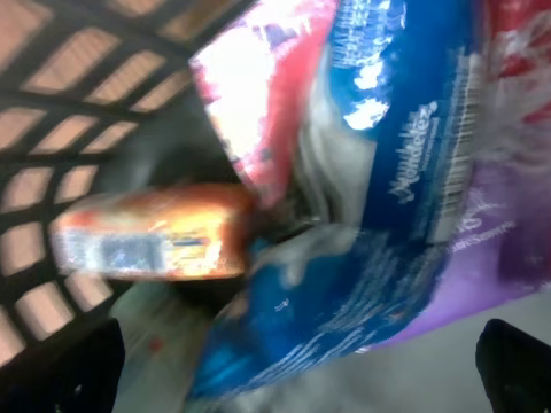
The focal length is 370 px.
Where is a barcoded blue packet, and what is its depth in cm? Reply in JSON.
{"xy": [342, 282], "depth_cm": 8.5}
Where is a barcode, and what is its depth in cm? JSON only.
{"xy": [454, 185], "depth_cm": 7.9}
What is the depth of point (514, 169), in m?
0.101
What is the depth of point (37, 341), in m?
0.155
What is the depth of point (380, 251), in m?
0.083
